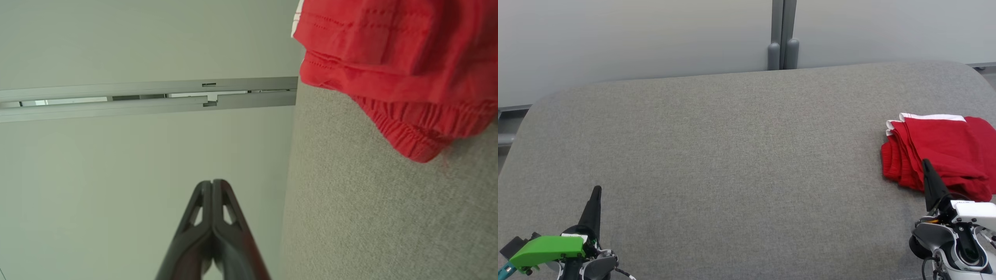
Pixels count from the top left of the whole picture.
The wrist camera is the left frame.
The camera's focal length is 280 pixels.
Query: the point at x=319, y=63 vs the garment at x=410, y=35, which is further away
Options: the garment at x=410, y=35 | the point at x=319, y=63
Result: the point at x=319, y=63
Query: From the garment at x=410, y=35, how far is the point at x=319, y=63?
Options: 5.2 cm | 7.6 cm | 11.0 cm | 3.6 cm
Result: 7.6 cm
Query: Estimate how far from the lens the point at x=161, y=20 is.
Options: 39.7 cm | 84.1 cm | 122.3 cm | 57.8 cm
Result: 57.8 cm
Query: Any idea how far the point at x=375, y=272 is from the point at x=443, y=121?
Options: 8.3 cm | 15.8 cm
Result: 15.8 cm
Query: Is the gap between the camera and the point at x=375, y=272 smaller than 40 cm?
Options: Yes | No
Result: Yes
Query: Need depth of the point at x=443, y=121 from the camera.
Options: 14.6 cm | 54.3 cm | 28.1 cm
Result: 14.6 cm
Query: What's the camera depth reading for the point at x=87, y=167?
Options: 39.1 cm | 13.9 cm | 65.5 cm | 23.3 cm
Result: 65.5 cm
